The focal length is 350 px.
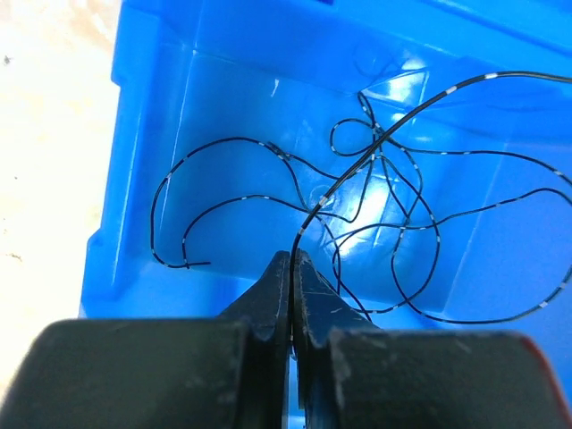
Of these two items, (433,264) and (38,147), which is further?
(433,264)

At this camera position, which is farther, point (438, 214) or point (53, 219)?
point (438, 214)

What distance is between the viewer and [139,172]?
15.4 centimetres

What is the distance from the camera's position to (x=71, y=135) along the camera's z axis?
0.636 feet

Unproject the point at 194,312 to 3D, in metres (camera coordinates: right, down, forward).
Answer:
(-0.049, 0.050, 0.179)

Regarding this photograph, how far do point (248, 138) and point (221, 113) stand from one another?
2.1 centimetres

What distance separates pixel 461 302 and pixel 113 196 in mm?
220

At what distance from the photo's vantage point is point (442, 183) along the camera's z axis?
22.6cm

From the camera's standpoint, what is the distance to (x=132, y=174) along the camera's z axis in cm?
15.0

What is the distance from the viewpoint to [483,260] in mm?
223

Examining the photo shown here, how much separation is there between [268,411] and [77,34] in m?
0.209

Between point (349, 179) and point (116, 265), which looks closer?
point (116, 265)

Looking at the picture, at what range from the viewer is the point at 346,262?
23.2cm

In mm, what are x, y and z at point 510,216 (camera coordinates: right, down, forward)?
(133, 1, 210)

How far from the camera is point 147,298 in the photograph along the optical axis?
177 millimetres

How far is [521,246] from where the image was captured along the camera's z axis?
19.8 cm

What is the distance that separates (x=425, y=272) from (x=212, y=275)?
5.70 inches

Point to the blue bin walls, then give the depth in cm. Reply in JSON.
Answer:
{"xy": [144, 134], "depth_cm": 14.8}
